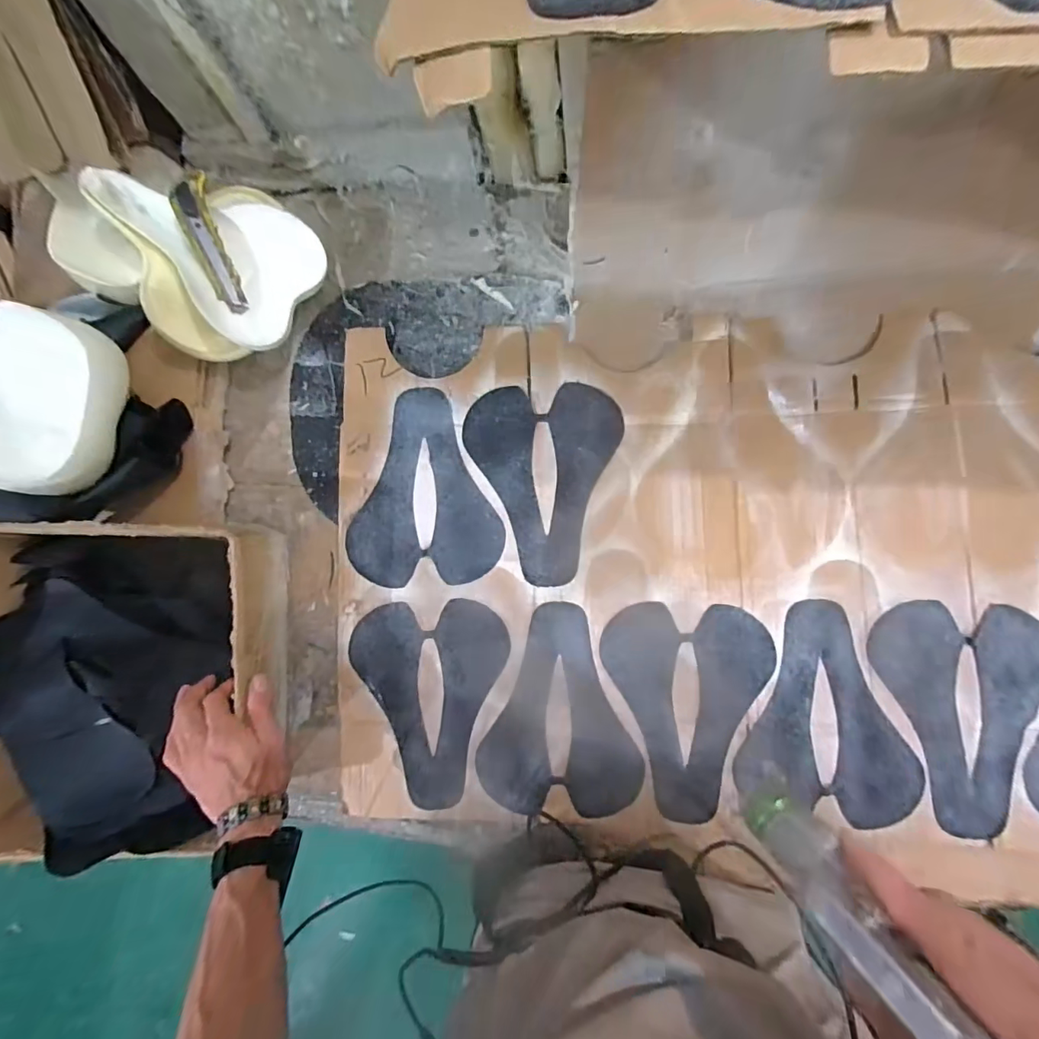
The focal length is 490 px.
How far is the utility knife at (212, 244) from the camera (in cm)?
54.4
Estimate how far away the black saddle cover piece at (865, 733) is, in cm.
54.0
